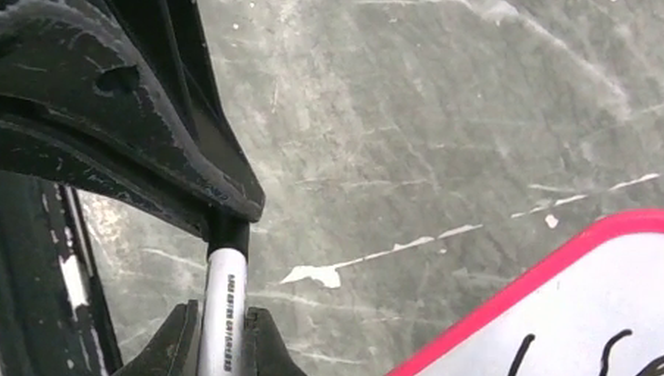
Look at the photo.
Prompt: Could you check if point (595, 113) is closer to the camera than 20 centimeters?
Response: nope

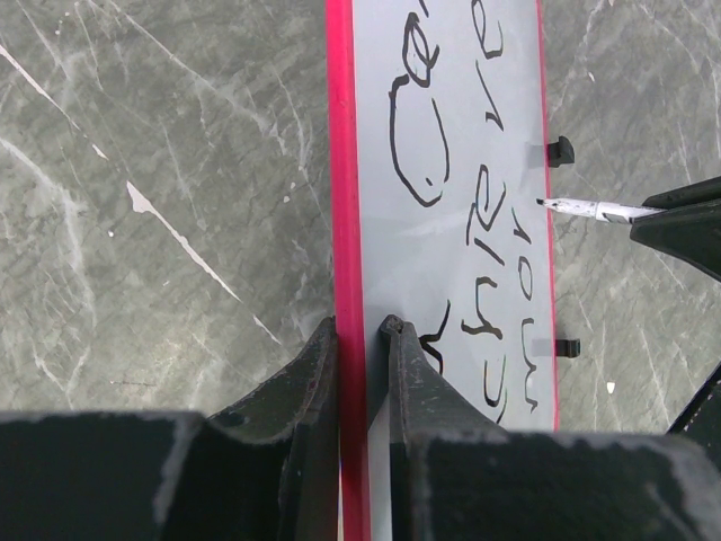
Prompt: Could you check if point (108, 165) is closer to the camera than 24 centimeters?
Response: nope

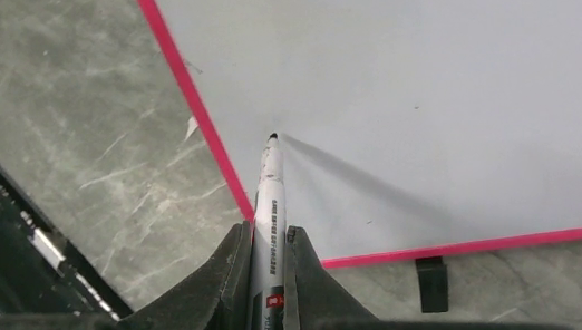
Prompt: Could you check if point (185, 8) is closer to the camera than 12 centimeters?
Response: nope

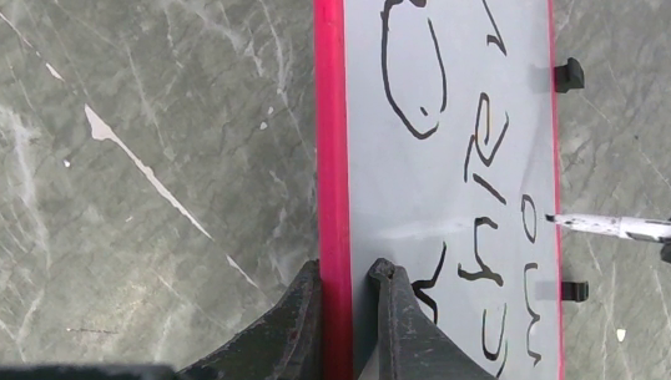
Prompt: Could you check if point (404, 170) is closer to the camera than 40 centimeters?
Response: yep

